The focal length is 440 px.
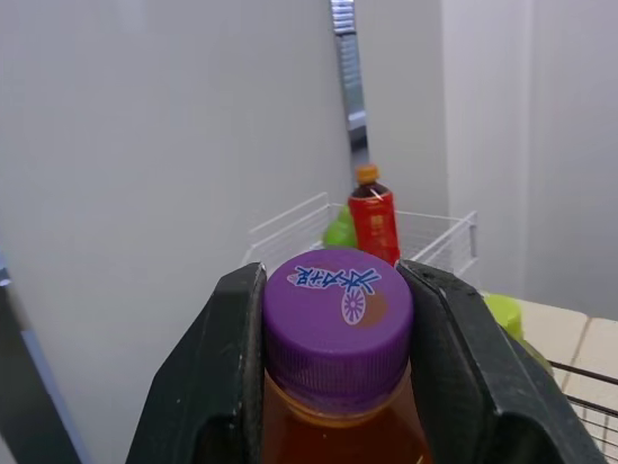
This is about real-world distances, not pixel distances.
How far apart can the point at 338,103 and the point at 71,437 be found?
0.826 m

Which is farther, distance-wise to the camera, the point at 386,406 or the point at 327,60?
the point at 327,60

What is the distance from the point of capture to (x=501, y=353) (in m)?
0.066

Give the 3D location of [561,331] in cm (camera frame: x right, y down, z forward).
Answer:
(37.7, 14.9, 67.2)

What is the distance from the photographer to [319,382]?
77 mm

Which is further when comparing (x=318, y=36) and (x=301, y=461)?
(x=318, y=36)

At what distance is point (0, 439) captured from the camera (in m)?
0.569

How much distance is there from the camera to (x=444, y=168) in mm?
969

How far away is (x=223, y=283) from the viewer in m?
0.086

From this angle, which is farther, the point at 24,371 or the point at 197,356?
the point at 24,371

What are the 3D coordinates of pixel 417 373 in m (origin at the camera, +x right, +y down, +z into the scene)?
(0.020, 0.027, 0.084)

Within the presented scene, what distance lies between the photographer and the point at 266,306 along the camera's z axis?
3.34 inches

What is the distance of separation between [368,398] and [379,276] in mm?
23

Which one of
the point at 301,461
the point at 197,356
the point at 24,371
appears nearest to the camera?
the point at 197,356

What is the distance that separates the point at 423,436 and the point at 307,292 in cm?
3.7

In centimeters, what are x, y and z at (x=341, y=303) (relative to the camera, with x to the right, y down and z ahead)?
(0.6, 1.3, 8.4)

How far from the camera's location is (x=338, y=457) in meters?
0.087

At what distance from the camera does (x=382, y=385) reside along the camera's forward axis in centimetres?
8.0

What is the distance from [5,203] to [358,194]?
45.4 centimetres

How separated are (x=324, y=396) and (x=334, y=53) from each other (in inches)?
39.82

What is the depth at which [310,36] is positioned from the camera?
3.018 feet

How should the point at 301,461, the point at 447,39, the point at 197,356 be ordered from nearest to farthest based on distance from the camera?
1. the point at 197,356
2. the point at 301,461
3. the point at 447,39

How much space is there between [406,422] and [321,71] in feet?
3.129
